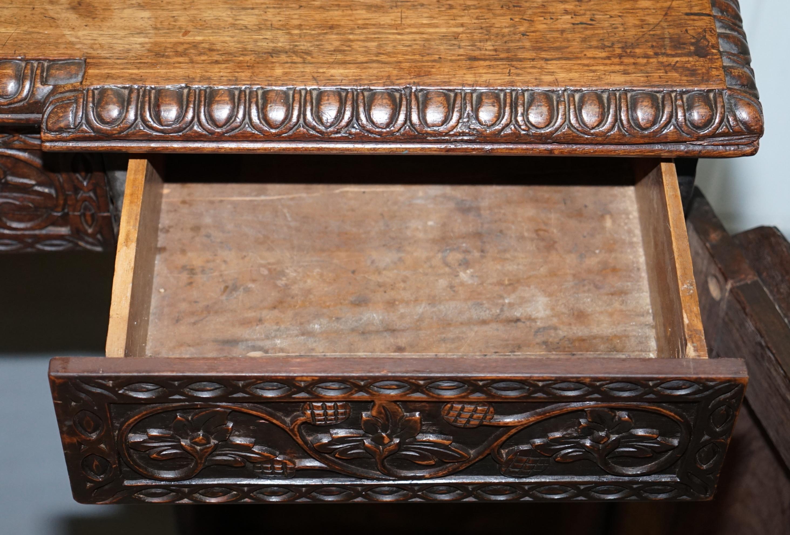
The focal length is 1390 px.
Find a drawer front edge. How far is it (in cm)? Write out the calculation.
Location: (396, 428)
Edges: (64, 428), (732, 423)
Apparent size = √((732 − 64)² + (428 − 423)²) = 668 px
True size ≈ 41.0 cm
Distance = focal length × true size ÷ apparent size = 1390 × 41.0 ÷ 668 = 85.3 cm
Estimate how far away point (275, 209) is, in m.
1.023
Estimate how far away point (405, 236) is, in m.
1.013
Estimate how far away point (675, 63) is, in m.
0.889
